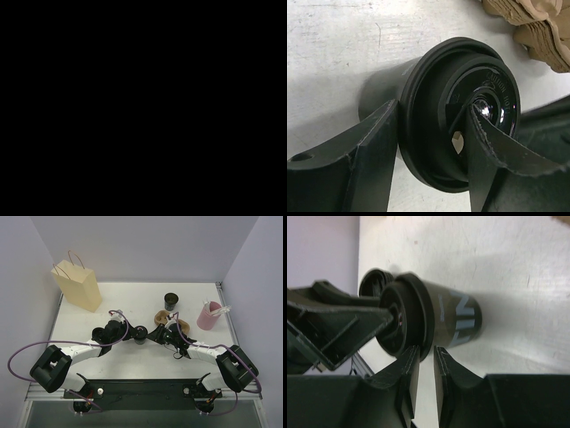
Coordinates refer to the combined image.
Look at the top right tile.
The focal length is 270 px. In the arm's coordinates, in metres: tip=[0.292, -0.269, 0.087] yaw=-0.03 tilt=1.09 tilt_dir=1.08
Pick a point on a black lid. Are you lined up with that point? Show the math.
Black lid: at (458, 109)
Going straight down, the gripper lands at: (430, 108)
Gap right in the image ≈ 0.005 m
Gap up in the image ≈ 0.001 m
Image right, in the arm's axes = (cos(yaw), sin(yaw)) = (cos(-0.03), sin(-0.03)) = (1.000, -0.030)
Image up, in the arm's axes = (-sin(yaw), cos(yaw)) = (0.030, 1.000)
Move = gap right * image right + gap up * image up = 0.005 * (1.000, -0.030) + 0.001 * (0.030, 1.000) = (0.005, 0.001) m
New position = tip + move = (0.292, -0.269) + (0.005, 0.001) = (0.297, -0.268) m
Distance to move = sqrt(0.005^2 + 0.001^2) = 0.005 m
Lined up (within 0.02 m)? 0.005 < 0.02, so yes
